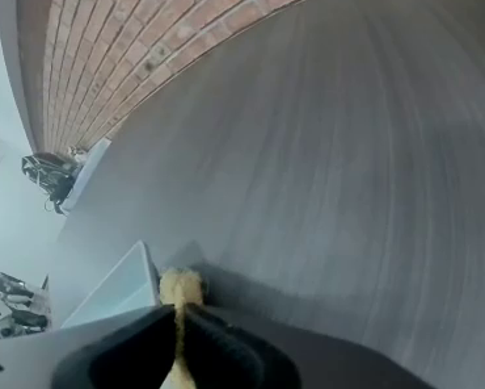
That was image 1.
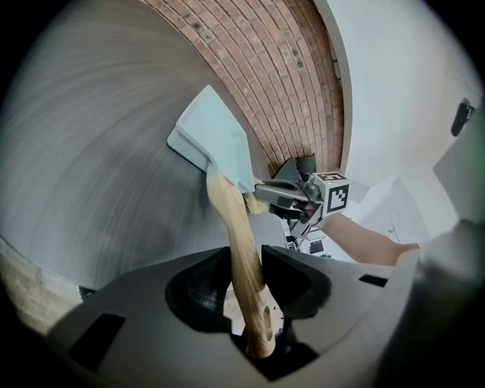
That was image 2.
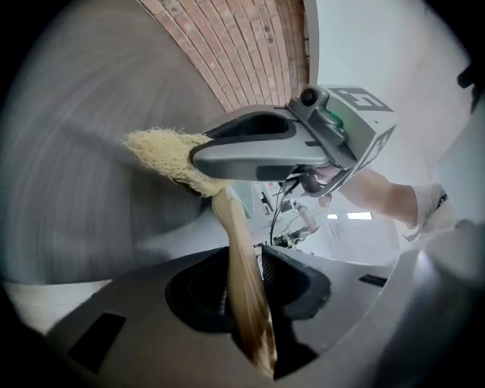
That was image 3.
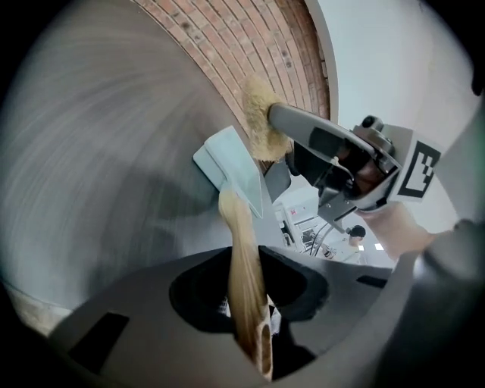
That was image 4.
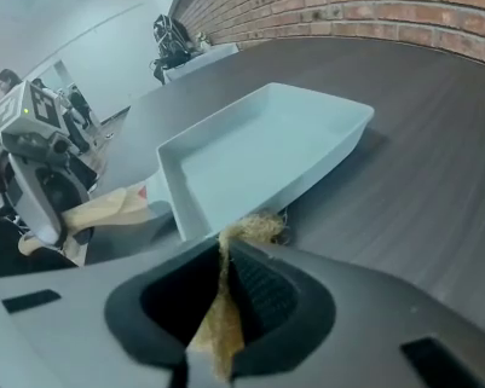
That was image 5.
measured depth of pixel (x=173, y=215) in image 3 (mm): 93
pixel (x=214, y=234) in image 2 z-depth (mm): 132
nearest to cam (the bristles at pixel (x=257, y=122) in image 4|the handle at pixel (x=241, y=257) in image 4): handle
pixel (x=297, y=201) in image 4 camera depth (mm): 1472
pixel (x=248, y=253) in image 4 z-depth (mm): 87
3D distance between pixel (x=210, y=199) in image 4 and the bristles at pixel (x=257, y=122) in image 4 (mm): 110
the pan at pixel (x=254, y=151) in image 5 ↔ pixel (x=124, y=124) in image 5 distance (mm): 457
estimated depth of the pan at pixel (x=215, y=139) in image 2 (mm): 192
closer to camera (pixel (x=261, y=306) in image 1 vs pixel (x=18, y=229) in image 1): pixel (x=261, y=306) in image 1
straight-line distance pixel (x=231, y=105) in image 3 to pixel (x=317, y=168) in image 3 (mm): 832
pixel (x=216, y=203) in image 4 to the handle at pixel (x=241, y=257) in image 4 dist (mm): 89
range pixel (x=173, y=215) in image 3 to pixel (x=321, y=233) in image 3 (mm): 4210
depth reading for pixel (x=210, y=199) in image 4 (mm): 148
